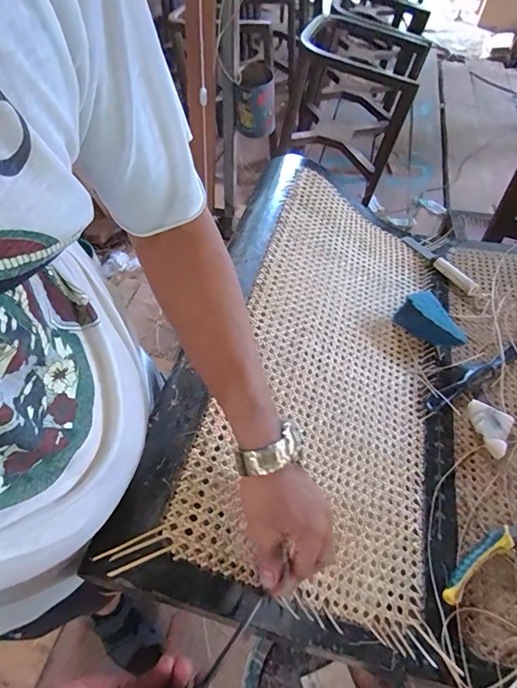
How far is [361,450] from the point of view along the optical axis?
51.6cm

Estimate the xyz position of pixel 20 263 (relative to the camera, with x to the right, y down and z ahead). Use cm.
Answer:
(-11.3, -3.8, 19.4)

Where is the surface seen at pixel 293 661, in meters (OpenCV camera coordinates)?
(0.067, 0.607, 0.741)

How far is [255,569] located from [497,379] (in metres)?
0.471

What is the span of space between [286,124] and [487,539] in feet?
8.650

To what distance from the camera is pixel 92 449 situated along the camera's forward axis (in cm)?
27.7

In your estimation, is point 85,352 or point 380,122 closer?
point 85,352

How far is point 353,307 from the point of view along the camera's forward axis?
0.649m

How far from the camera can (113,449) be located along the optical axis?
0.290m

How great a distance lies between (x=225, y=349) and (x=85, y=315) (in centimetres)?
12.0

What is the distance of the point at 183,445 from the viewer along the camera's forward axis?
425 millimetres

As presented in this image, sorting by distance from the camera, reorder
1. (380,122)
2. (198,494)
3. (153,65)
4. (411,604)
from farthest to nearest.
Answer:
(380,122)
(411,604)
(198,494)
(153,65)

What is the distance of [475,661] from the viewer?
408mm

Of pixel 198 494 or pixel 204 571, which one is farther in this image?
pixel 198 494

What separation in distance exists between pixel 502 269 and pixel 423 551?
567mm

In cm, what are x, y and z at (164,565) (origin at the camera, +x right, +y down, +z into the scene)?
(-8.4, 19.8, 35.1)

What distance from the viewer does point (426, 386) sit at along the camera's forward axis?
2.007 feet

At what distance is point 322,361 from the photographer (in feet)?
1.846

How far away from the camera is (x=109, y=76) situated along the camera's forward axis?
232mm

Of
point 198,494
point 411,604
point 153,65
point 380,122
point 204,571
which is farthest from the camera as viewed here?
point 380,122

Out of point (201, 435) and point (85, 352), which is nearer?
point (85, 352)

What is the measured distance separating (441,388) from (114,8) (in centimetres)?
57.9
